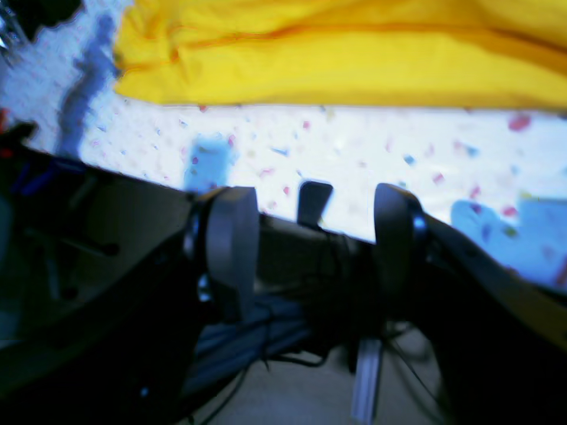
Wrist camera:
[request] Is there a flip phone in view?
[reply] no
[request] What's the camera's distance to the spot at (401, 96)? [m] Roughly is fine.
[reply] 0.25
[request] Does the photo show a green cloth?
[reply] no
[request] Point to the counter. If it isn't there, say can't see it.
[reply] (346, 141)
